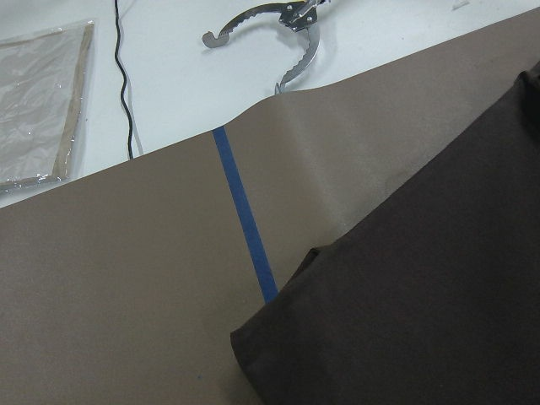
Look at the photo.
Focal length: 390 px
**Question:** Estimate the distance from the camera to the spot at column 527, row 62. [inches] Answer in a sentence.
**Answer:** The spot at column 527, row 62 appears at a camera distance of 11.5 inches.

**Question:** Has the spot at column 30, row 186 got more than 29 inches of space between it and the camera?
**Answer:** no

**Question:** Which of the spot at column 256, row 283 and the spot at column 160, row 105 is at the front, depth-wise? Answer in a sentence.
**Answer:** Of the spot at column 160, row 105 and the spot at column 256, row 283, the one nearer the lens is the spot at column 256, row 283.

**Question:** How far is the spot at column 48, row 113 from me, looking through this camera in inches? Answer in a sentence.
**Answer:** The z-distance from the camera to the spot at column 48, row 113 is 19.8 inches.

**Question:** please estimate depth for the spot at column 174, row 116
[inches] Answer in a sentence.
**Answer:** In this image, the depth of the spot at column 174, row 116 is roughly 18.7 inches.

